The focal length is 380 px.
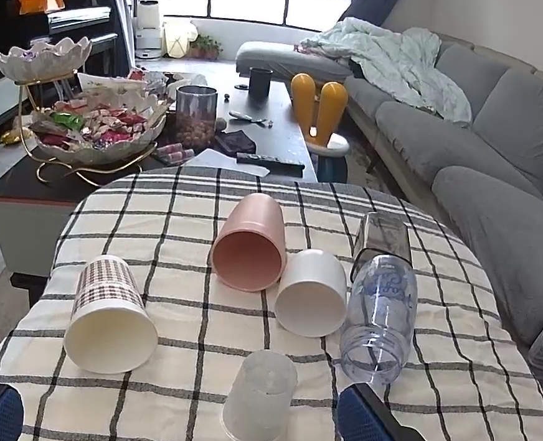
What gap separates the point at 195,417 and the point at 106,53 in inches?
128.04

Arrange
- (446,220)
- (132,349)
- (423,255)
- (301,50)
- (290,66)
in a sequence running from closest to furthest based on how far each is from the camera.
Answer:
(132,349) → (423,255) → (446,220) → (290,66) → (301,50)

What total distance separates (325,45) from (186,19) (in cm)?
240.2

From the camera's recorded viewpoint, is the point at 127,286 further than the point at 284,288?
No

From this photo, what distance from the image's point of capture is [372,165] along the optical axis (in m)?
2.008

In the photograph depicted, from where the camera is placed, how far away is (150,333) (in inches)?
10.68

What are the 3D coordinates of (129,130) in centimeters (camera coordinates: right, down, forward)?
(-27.4, -18.8, 71.7)

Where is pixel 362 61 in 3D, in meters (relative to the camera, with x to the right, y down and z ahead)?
(0.619, -1.008, 2.253)

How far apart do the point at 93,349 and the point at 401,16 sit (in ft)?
11.863

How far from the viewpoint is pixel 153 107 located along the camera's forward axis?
0.794m

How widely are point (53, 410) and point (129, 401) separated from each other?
0.063m

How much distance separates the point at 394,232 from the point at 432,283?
0.317ft

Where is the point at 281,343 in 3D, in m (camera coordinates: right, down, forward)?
(0.012, 0.112, 0.343)

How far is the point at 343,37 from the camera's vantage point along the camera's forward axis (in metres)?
2.653

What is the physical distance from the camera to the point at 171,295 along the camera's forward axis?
36.5cm

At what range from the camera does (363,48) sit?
7.801 ft

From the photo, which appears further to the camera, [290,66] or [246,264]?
[290,66]

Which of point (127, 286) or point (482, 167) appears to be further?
point (482, 167)

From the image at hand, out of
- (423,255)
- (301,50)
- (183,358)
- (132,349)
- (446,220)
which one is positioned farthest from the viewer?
(301,50)

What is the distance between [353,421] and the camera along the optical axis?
0.098 meters

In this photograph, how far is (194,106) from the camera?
2.758 feet

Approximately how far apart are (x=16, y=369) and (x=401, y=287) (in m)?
0.352

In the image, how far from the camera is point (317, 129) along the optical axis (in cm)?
147.4
